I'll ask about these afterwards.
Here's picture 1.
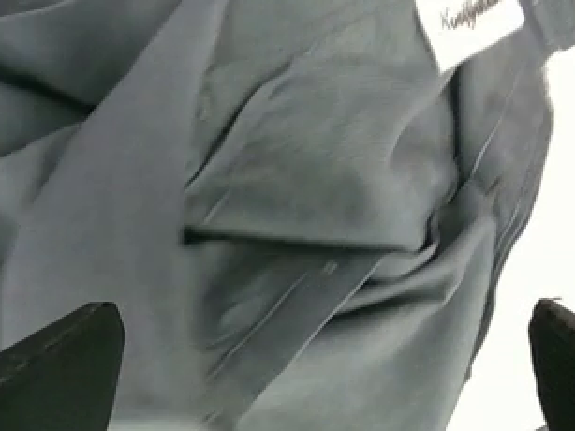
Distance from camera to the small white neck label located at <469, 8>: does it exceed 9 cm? Yes
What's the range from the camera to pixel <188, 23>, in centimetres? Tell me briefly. 18.0 cm or so.
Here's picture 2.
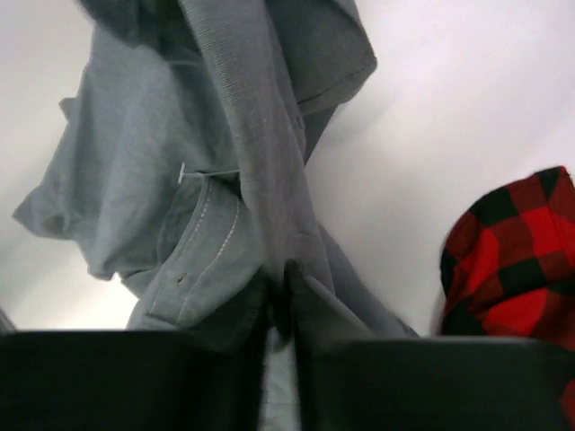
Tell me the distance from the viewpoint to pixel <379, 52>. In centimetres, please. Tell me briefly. Around 33.4 cm.
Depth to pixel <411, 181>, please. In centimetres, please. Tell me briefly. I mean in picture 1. 22.2 cm.
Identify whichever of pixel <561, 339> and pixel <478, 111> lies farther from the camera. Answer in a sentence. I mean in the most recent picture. Pixel <478, 111> is the farther one.
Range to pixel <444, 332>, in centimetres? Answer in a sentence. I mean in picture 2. Its depth is about 27.9 cm.
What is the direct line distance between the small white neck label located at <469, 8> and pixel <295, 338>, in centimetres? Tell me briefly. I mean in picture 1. Estimated: 10.8 cm.
